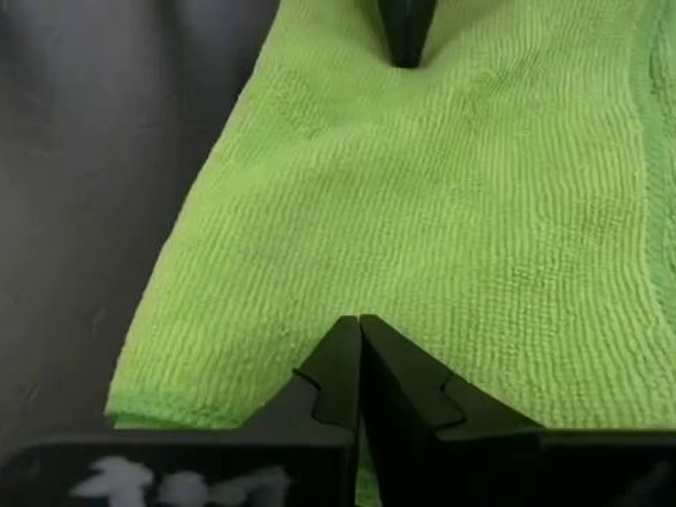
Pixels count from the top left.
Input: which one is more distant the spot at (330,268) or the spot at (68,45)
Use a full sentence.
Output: Of the spot at (330,268) and the spot at (68,45), the more distant from the viewpoint is the spot at (68,45).
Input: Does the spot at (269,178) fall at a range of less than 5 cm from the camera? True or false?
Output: False.
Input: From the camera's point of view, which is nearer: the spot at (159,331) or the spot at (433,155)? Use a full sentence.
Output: Between the spot at (159,331) and the spot at (433,155), the one that comes first in depth is the spot at (159,331).
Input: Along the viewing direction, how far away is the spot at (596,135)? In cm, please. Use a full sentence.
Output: The distance from the camera to the spot at (596,135) is 13.8 cm.
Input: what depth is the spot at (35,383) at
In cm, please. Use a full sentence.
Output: In camera coordinates, the spot at (35,383) has a depth of 11.9 cm.
